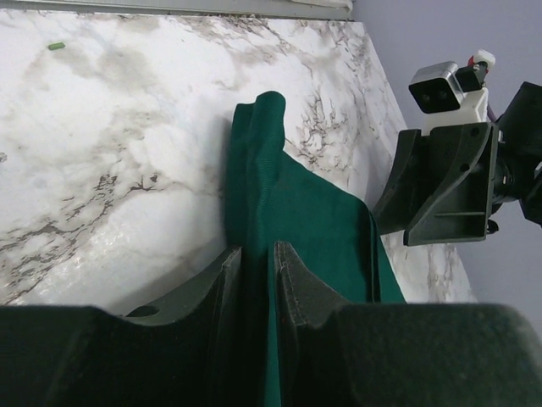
Depth estimate for the drape at (313, 220), please. Answer in cm. Round it.
23 cm
Depth estimate for the spot at (149, 330), please. Answer in cm. Round it.
4 cm
Depth estimate for the spot at (213, 342), please. Answer in cm. Round it.
7 cm
Depth estimate for the spot at (293, 302), please. Answer in cm. Round it.
8 cm
Depth estimate for the spot at (255, 197), please. Answer in cm. Round it.
16 cm
Depth estimate for the spot at (261, 319), please. Answer in cm. Round it.
15 cm
Need to know if the spot at (20, 75) is further from the camera than the spot at (18, 365). Write 1 for yes and 0 for no.
1
Between the drape at (313, 220) and the spot at (255, 197), how far is it, in cm? Round it.
7 cm
